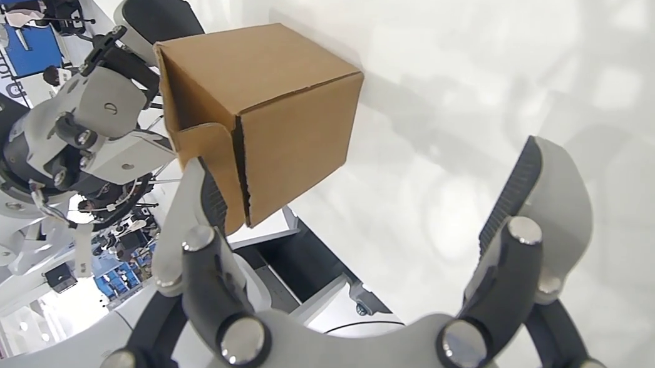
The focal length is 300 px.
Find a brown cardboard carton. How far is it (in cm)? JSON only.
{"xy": [260, 101], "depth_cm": 12.6}
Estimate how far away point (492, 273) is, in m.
0.069
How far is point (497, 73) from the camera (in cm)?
13.2
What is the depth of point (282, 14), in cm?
20.2
